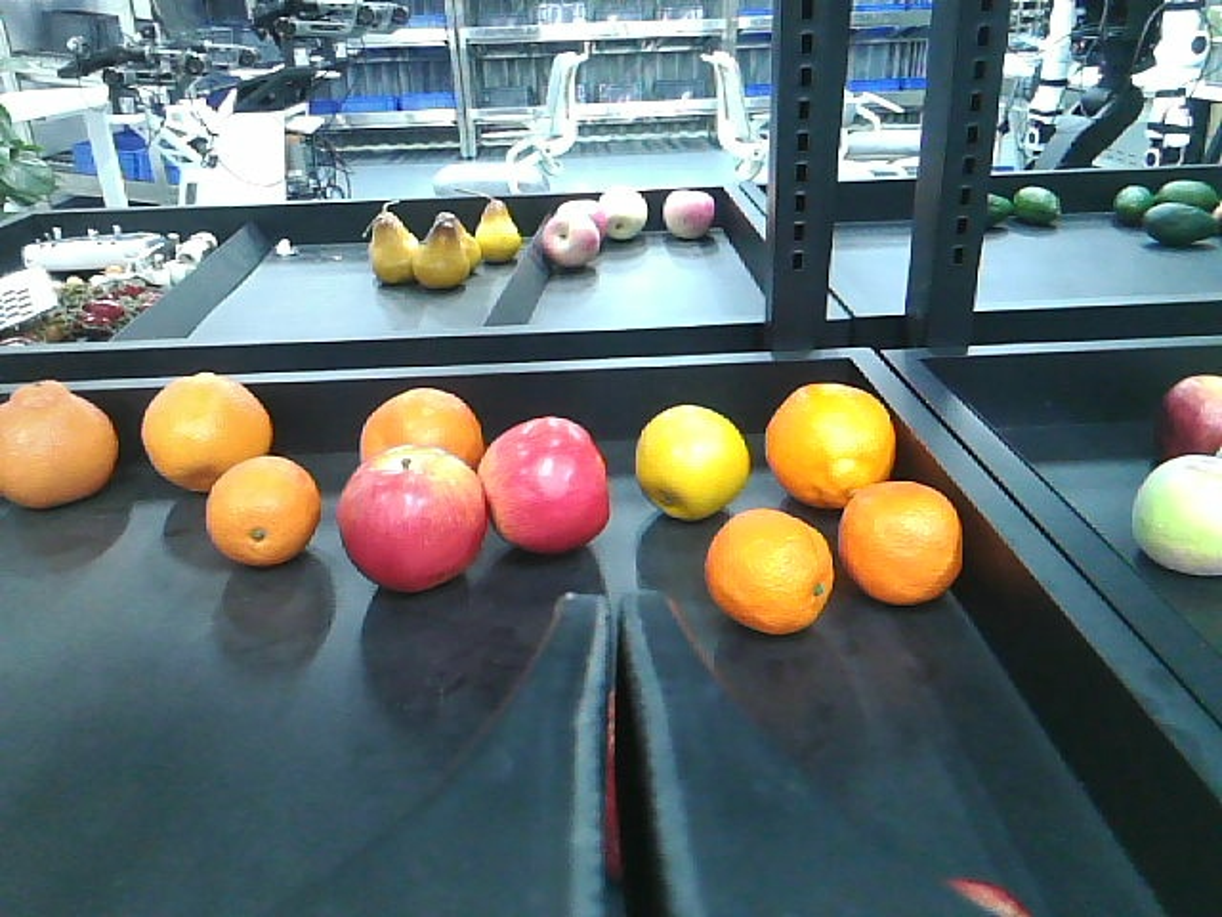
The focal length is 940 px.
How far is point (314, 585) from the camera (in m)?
0.640
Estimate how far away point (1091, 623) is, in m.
0.464
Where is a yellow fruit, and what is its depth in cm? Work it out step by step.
Position in the image: (694, 459)
Endpoints: (650, 420), (730, 500)
Apparent size = √((730 − 650)² + (500 − 420)²) = 113 px
True size ≈ 8.2 cm
Distance = focal length × true size / apparent size = 940 × 8.2 / 113 = 68.2 cm
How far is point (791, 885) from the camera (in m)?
0.061
